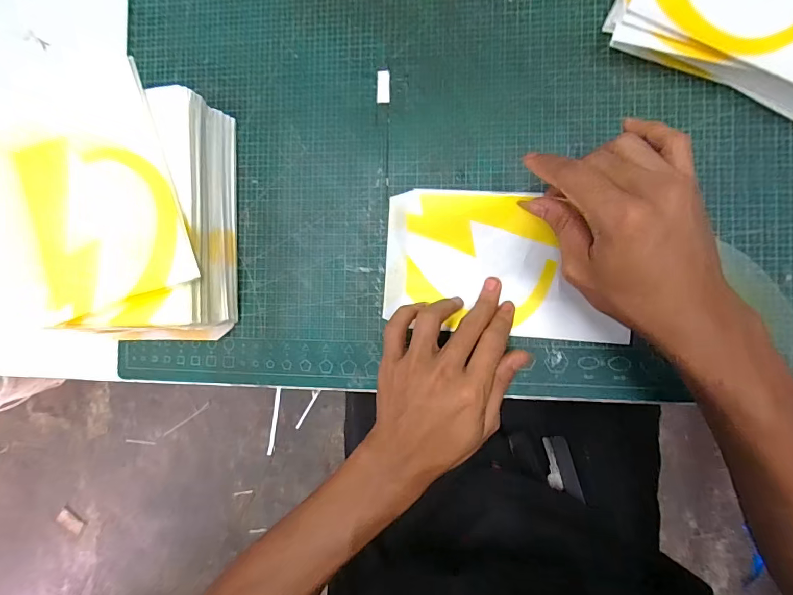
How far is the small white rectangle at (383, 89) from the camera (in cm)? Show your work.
Edges: (383, 69), (383, 104)
Actual span ≈ 2.9 cm
Span in pixels = 104 - 69 = 35 px
Focal length ≈ 410 px
Distance = focal length * actual span / span in pixels = 410 * 2.9 / 35 = 34.0 cm
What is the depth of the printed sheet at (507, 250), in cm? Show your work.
Edges: (382, 310), (630, 330)
Actual span ≈ 19.4 cm
Span in pixels = sqrt((630 - 382)^2 + (330 - 310)^2) = 249 px
Distance = focal length * actual span / span in pixels = 410 * 19.4 / 249 = 31.9 cm
